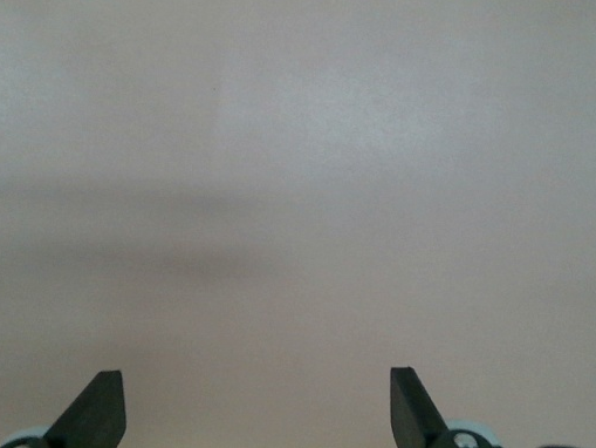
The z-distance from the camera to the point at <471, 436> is 10.5 centimeters.
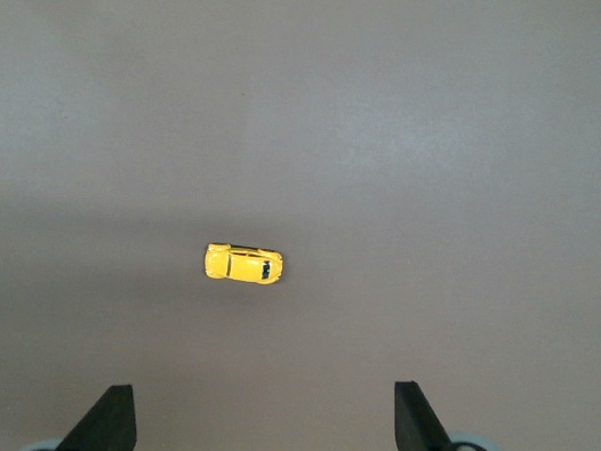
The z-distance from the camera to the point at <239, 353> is 63.7 centimeters.
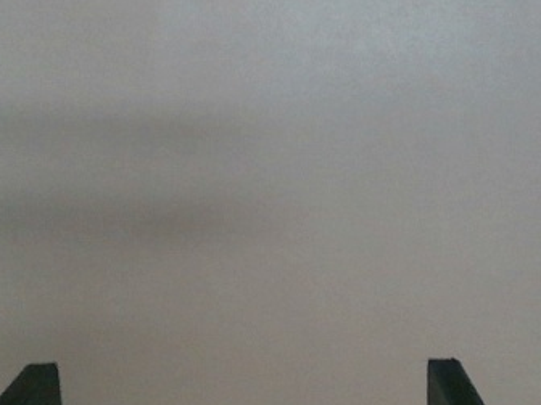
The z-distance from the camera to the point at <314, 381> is 67.5 centimeters.
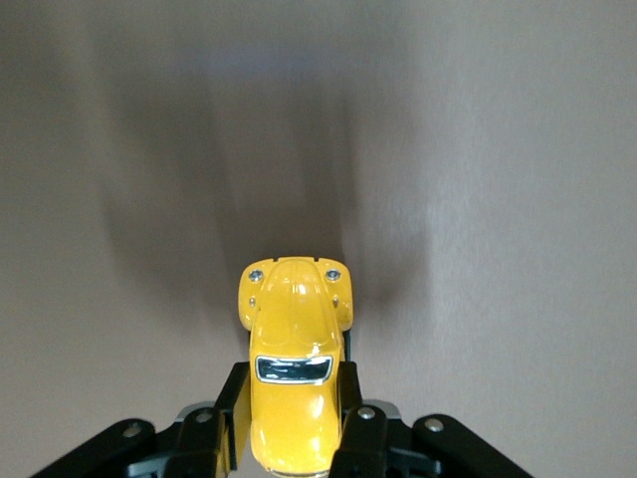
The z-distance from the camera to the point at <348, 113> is 15.3 centimeters.
